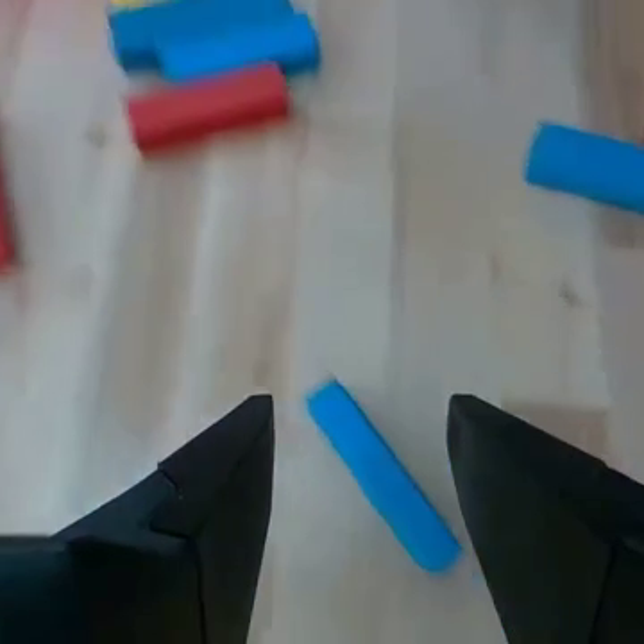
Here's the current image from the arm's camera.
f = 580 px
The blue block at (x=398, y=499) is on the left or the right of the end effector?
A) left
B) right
B
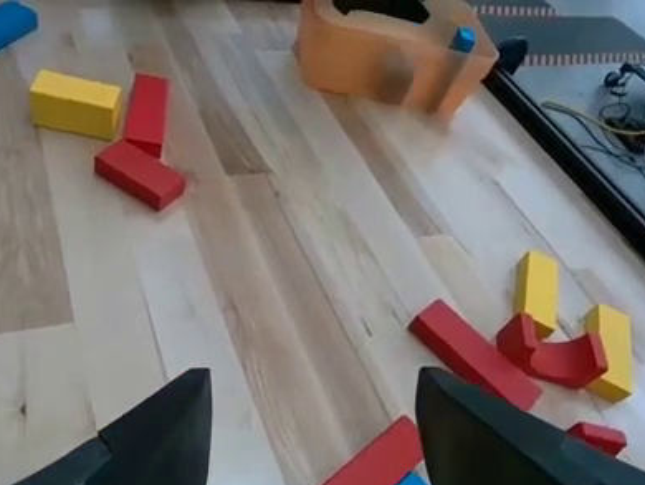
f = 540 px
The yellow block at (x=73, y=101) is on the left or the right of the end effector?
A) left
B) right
A
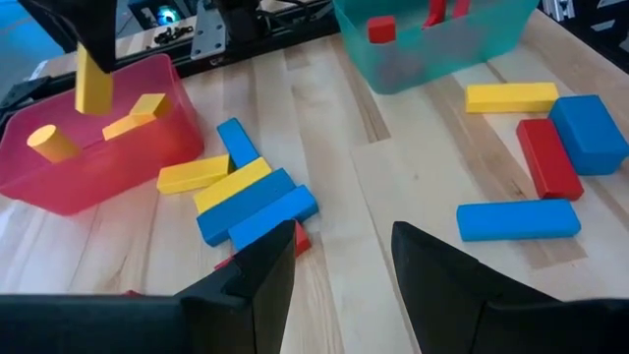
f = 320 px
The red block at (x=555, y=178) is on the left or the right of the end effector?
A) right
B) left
A
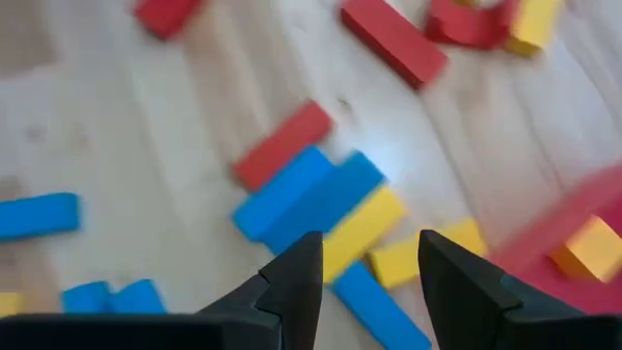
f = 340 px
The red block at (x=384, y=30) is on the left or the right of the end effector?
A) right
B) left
A
